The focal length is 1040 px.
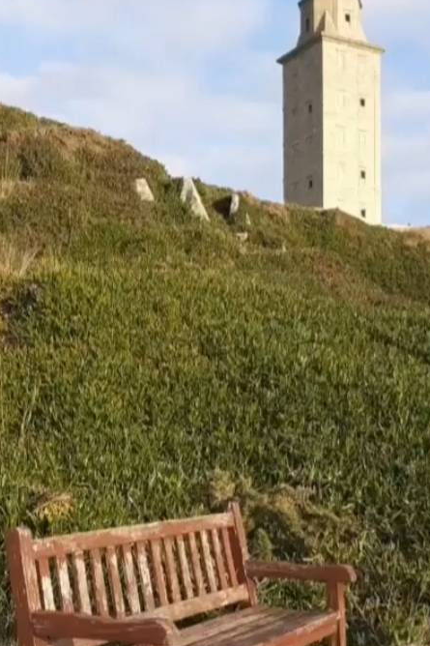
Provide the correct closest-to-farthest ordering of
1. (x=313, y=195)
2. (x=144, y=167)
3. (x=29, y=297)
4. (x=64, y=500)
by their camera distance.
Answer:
(x=64, y=500) → (x=29, y=297) → (x=144, y=167) → (x=313, y=195)

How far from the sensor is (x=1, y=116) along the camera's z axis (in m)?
24.7

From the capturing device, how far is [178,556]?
4.74 m

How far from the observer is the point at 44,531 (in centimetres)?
569

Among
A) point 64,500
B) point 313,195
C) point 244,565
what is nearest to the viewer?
point 244,565

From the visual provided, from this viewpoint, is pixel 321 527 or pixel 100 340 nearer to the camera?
pixel 321 527

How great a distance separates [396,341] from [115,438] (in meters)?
3.83

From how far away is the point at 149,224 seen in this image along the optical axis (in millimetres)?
18148

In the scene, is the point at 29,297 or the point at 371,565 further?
the point at 29,297

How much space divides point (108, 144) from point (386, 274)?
7083 millimetres

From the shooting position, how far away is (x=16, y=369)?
8.55 meters

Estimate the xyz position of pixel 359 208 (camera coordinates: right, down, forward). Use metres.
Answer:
(7.81, -6.17, 55.67)

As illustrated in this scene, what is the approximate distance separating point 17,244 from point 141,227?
234 centimetres

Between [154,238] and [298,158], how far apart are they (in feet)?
139

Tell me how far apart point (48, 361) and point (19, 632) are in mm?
5039

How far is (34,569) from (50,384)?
451cm

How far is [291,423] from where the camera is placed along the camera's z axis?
774 centimetres

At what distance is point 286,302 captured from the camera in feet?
36.9

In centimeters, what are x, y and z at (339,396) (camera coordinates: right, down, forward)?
(99, 59, 826)

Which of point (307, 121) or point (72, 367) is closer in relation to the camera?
point (72, 367)

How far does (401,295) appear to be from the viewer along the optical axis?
72.8 feet

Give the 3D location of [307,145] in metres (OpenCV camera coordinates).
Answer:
(5.07, -9.70, 56.56)

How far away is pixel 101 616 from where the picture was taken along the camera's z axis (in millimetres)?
3672
